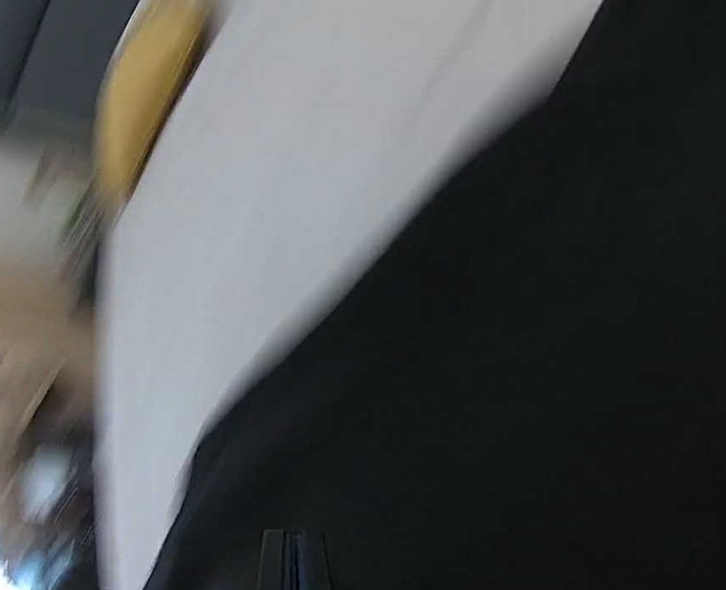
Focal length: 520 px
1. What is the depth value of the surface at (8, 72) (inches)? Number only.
55.9
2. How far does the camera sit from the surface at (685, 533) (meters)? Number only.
0.087
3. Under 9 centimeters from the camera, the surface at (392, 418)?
No
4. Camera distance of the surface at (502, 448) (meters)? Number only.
0.134
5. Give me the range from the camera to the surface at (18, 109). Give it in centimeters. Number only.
151.0
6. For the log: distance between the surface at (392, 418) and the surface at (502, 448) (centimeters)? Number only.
4.8
